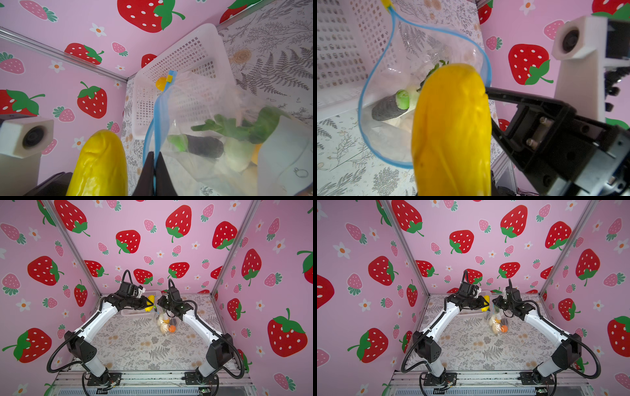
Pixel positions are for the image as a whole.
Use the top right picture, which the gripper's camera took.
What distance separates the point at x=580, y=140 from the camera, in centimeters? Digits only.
10.9
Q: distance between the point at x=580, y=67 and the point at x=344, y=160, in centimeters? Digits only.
39.6
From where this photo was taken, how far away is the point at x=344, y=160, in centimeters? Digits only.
23.8
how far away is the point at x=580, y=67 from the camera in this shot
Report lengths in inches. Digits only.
5.4
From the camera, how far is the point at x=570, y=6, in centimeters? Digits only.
52.5
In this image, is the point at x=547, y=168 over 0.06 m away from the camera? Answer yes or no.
Yes
